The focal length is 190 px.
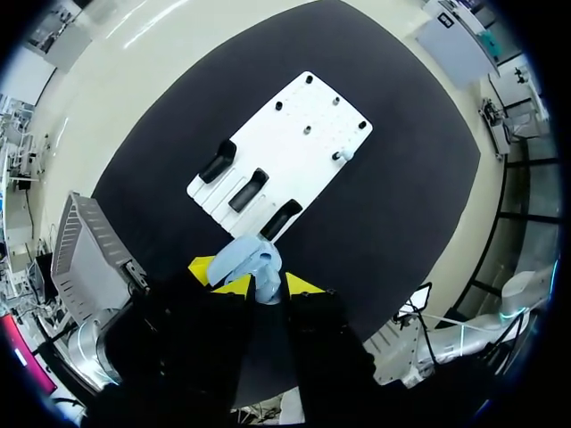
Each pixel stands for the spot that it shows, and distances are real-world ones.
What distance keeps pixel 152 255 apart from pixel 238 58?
400mm

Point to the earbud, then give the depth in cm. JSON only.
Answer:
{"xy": [266, 287], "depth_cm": 10.7}

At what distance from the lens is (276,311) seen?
28.6cm

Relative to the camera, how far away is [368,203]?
0.937 ft

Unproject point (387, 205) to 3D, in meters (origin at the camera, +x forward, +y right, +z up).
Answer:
(0.287, 0.196, 0.004)

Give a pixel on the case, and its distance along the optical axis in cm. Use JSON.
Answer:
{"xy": [245, 255], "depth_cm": 11.1}

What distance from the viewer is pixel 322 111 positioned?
276mm

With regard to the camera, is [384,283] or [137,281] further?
[384,283]

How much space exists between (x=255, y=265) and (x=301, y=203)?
0.583ft

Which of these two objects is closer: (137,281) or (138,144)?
(137,281)

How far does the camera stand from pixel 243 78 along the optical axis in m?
0.273

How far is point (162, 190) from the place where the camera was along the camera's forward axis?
276mm

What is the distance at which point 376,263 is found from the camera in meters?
0.289

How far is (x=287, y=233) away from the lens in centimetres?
28.2

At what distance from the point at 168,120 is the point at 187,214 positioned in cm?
17.4

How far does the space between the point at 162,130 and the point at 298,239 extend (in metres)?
0.299

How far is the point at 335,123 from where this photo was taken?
0.277 meters

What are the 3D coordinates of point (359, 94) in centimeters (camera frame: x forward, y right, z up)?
(28.0, 15.9, 21.1)

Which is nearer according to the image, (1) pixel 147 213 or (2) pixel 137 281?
(2) pixel 137 281
